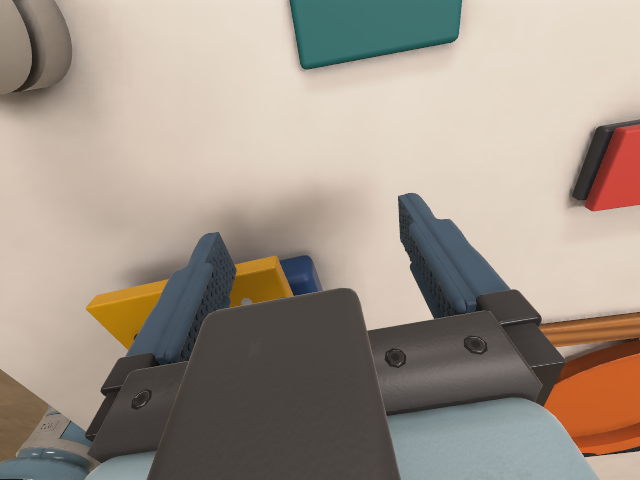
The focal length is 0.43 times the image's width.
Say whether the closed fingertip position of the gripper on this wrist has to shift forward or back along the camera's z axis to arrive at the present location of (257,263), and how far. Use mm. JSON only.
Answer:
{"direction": "forward", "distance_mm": 48}

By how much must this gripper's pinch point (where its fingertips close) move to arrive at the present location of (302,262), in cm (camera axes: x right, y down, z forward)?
(-1.1, 2.3, 10.3)

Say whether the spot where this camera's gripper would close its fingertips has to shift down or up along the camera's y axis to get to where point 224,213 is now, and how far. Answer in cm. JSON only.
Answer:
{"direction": "up", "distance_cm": 2.0}

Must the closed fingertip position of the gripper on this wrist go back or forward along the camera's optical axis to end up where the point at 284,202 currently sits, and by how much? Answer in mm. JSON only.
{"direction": "forward", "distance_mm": 87}

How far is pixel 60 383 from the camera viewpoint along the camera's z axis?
38.6cm

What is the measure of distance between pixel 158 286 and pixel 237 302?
59 millimetres

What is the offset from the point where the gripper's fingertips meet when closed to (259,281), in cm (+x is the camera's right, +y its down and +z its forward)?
(-3.8, 3.2, 4.6)

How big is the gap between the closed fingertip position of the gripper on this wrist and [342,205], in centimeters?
9.7

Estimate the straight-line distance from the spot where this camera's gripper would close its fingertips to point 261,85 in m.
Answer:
0.114

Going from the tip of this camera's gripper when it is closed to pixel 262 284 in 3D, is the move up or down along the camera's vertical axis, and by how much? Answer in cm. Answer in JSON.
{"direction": "down", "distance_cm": 3.4}

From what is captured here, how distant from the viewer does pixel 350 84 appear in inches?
7.74

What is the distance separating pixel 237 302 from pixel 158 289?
0.058 metres

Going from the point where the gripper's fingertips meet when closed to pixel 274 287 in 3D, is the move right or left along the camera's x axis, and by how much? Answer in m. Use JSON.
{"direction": "left", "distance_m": 0.028}

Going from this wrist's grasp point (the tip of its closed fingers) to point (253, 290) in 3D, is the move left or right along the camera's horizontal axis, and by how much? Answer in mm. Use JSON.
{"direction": "left", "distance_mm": 44}

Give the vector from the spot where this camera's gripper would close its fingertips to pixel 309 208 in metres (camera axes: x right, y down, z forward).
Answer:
(-0.005, -0.025, 0.091)

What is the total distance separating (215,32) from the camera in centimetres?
17.9

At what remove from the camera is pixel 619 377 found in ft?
1.348

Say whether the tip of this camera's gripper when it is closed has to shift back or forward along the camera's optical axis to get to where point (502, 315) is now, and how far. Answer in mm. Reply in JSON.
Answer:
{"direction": "back", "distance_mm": 80}

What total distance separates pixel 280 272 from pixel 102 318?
0.144m

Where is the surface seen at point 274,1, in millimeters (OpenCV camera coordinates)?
(-27, -141, 171)
